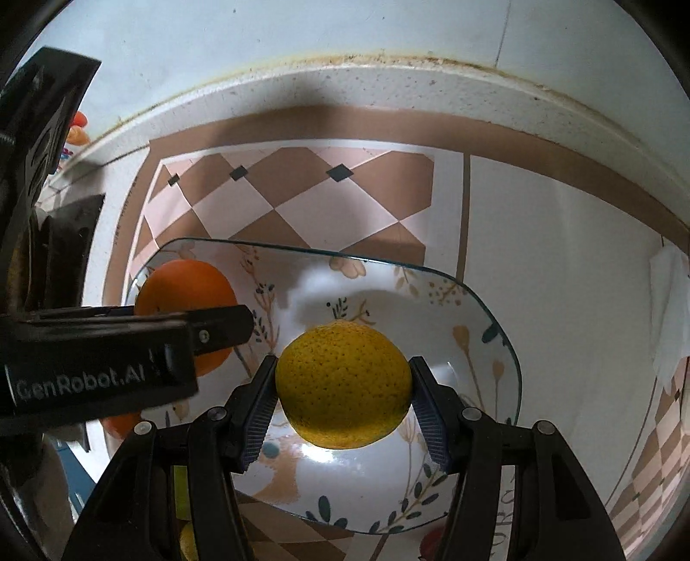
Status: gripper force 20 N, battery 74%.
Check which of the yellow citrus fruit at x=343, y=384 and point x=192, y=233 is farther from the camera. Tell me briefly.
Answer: Looks like point x=192, y=233.
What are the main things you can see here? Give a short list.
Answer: Yellow citrus fruit, orange fruit, patterned plate, black gripper
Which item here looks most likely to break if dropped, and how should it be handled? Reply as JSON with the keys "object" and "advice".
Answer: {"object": "patterned plate", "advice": "Hold it firmly by the rim, keep it level and set it down gently."}
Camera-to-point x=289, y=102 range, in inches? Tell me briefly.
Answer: Roughly 6.5 inches.
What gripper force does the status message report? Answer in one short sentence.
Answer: The gripper force is 20 N.
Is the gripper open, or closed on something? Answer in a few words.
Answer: Closed on a yellow fruit
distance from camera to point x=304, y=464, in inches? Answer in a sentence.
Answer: That's 5.5 inches.
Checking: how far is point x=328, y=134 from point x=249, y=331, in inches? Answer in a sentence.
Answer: It comes to 5.7 inches.
